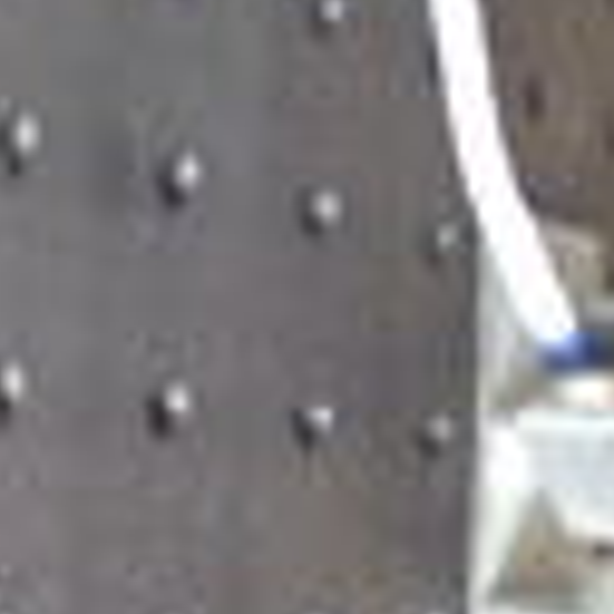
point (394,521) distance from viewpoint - 166 mm
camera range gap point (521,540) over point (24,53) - 42 mm
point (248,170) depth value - 154 mm
